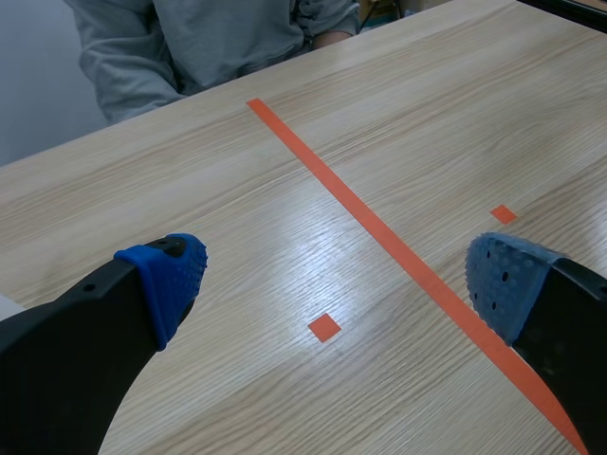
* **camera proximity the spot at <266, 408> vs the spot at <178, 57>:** The spot at <266, 408>.
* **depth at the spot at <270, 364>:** 30.1 centimetres.
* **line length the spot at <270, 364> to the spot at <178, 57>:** 52.9 centimetres.
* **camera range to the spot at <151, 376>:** 30.0 centimetres.
